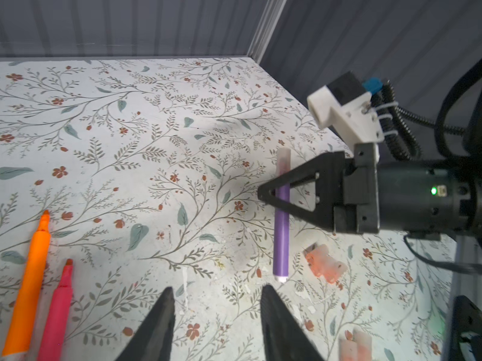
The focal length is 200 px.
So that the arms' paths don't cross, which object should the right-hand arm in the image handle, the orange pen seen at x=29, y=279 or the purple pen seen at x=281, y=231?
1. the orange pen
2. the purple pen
2.
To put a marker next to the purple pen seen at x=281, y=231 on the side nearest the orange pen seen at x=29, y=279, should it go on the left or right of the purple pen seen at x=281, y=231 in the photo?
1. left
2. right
1.
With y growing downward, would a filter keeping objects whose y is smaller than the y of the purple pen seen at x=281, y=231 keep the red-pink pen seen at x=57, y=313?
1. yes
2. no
2.
